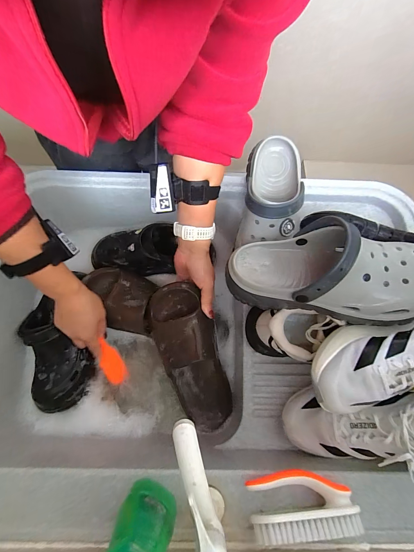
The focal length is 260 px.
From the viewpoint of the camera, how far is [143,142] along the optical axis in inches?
21.31

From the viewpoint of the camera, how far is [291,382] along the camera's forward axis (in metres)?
0.450

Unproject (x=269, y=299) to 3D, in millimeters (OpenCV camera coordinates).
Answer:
(86, 32, 366)

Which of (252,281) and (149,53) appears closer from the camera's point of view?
(149,53)

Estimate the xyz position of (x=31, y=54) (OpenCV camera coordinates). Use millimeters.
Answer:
(-117, -147, 176)

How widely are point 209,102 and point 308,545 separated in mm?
550

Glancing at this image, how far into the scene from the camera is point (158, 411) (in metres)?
0.509

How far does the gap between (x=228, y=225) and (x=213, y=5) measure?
404mm

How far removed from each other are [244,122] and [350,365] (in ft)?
1.107

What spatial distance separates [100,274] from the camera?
1.762ft

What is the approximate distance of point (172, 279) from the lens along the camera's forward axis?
0.591 metres

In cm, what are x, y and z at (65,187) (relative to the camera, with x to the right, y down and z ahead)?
(-26.7, -16.8, 50.1)

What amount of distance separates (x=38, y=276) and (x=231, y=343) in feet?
1.188

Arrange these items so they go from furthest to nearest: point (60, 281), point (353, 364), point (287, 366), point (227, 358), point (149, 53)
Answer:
1. point (227, 358)
2. point (287, 366)
3. point (60, 281)
4. point (353, 364)
5. point (149, 53)

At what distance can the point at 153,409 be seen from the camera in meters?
0.516

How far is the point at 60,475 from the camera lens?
1.162ft

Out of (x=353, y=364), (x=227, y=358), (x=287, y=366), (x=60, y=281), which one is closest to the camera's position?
(x=353, y=364)

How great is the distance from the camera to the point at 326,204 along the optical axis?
0.523m

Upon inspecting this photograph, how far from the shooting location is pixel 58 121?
0.859ft

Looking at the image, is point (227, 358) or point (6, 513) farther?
point (227, 358)

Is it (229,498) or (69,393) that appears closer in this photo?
(229,498)

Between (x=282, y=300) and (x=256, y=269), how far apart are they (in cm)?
6.1

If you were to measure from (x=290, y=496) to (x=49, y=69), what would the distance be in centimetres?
51.7
